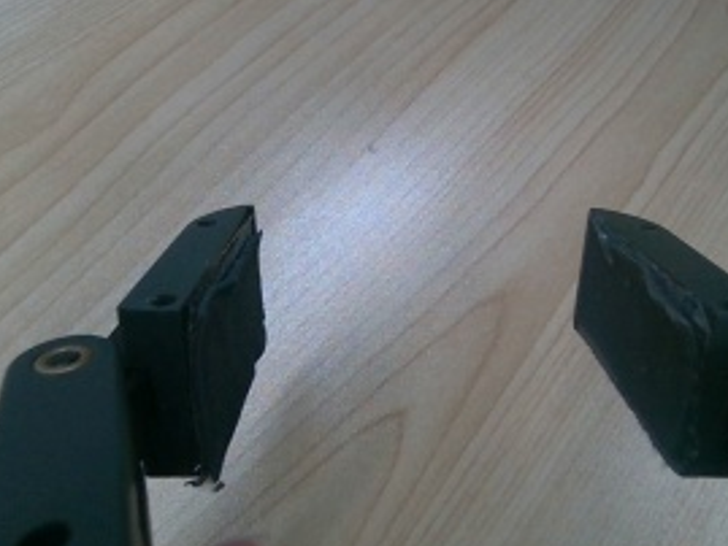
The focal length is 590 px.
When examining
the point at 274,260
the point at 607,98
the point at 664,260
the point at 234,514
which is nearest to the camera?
the point at 664,260

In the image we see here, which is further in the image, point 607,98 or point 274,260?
point 607,98

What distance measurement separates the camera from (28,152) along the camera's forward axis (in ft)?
0.525

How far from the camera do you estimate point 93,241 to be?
15.1cm

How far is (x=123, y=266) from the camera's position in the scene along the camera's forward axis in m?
0.149

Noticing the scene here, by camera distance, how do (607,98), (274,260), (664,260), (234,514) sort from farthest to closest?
(607,98) → (274,260) → (234,514) → (664,260)

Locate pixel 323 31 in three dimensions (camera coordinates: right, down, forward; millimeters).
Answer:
(-12, -75, 181)

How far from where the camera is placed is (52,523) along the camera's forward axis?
0.170 feet

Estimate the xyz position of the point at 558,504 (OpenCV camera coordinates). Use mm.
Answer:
(44, 53, 133)

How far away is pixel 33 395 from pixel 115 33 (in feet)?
0.472

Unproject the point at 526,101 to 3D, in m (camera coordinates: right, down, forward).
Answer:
(0.049, -0.052, 0.175)

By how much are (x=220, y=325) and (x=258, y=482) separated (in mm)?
61

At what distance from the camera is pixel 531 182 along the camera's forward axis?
0.539ft

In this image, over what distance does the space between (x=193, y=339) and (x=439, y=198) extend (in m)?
0.099

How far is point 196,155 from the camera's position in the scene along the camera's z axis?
16.2cm

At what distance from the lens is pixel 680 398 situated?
80mm

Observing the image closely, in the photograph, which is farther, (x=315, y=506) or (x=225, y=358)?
(x=315, y=506)

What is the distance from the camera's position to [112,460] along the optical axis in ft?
0.191

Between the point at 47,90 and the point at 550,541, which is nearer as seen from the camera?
the point at 550,541

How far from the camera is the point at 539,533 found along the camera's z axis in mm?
130

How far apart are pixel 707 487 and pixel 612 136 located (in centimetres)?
9.9

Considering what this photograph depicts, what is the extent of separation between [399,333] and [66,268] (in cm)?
8.4

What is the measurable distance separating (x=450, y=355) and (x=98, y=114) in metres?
0.117
